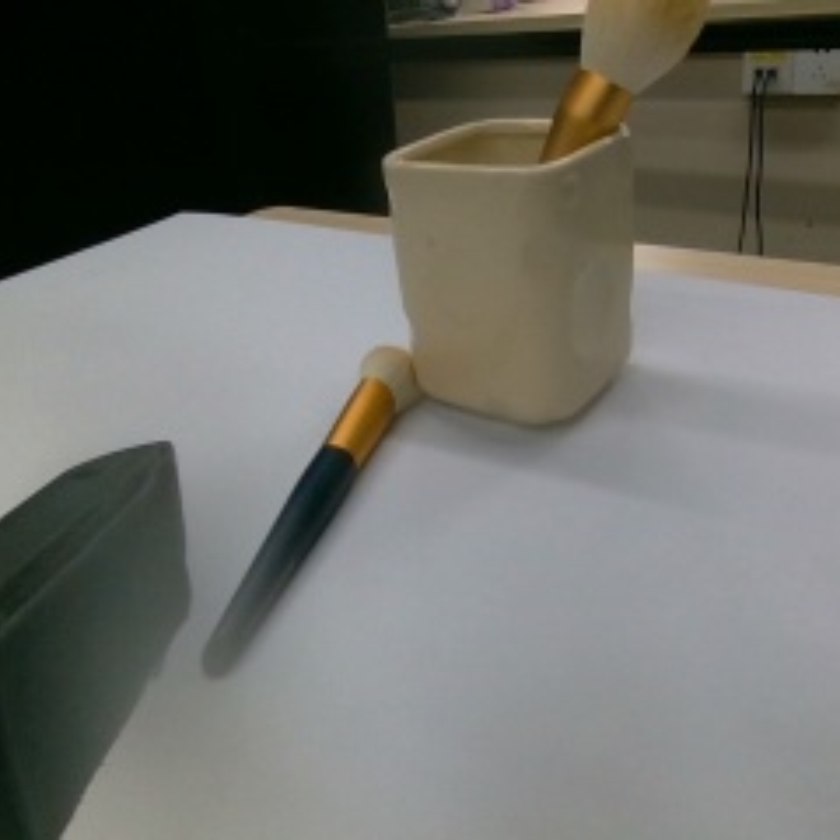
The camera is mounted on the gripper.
Input: Is less or more of the gold ferrule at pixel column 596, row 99 found on the photo's right half than on its left half?
Output: more
Input: Would turning the camera right swing it away from or toward the gold ferrule?
Output: toward
Input: Which of the cup or the gold ferrule leaves more empty space between itself and the top of the image?
Output: the cup
